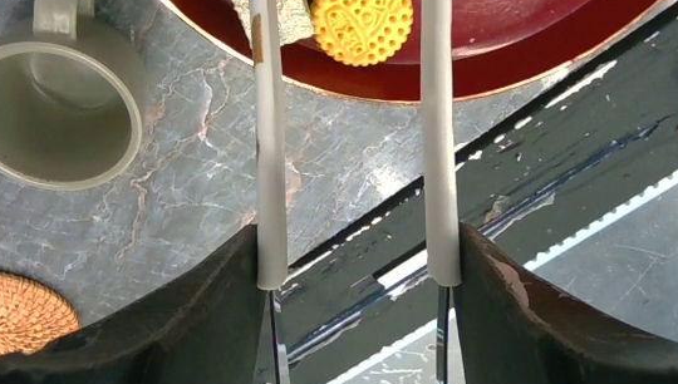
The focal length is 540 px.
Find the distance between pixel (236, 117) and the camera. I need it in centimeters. Around 28.7 cm.
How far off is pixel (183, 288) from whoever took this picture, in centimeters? Depth: 9.9 cm.
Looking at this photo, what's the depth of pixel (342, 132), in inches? About 11.9 in.
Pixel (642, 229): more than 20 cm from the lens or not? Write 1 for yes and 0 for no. 1
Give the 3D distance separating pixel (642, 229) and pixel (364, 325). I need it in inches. That's roughly 8.6 in.
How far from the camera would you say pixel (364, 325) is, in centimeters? Depth: 40.9 cm.
